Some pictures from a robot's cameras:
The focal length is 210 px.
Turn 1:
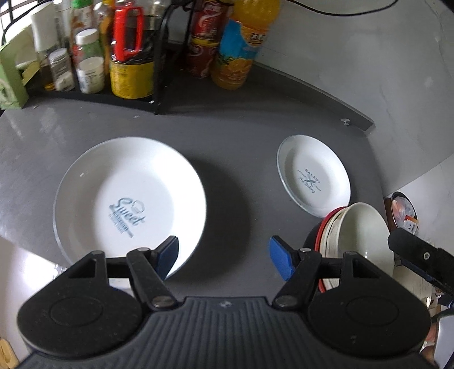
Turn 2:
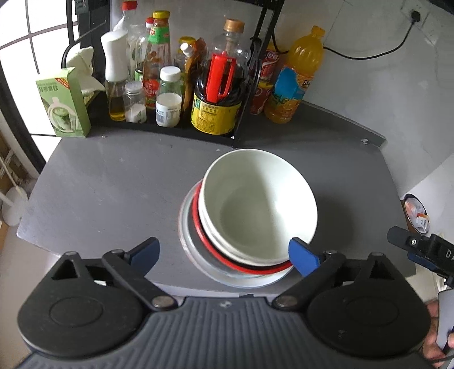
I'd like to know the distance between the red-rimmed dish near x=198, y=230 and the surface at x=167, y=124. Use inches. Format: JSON {"result_in": 11}
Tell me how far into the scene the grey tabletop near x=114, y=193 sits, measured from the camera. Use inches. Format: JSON {"result_in": 13}
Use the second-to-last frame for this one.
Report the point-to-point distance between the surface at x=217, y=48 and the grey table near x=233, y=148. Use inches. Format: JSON {"result_in": 9}
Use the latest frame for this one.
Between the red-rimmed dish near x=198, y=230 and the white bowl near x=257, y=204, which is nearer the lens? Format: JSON {"result": "red-rimmed dish"}
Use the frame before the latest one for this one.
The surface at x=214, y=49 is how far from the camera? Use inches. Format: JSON {"result_in": 14}
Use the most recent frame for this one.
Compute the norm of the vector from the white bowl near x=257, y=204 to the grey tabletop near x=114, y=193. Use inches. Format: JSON {"result_in": 10}
